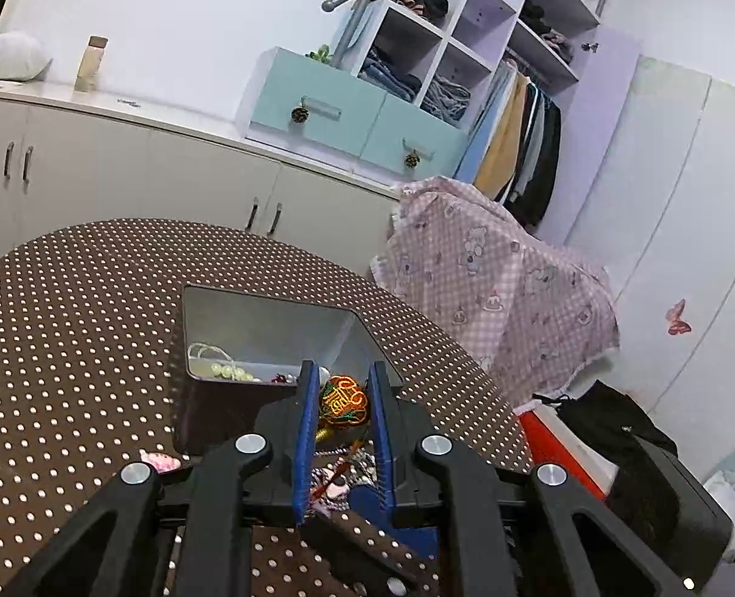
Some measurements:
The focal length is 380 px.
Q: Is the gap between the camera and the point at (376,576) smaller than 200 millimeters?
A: Yes.
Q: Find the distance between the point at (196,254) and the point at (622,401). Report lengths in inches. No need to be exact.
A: 55 inches.
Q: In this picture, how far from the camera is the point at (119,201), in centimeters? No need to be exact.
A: 82 centimeters.
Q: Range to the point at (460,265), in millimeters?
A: 1022 millimeters.
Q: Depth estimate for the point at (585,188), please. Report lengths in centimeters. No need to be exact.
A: 133 centimeters.
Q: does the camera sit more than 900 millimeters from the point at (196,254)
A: No.
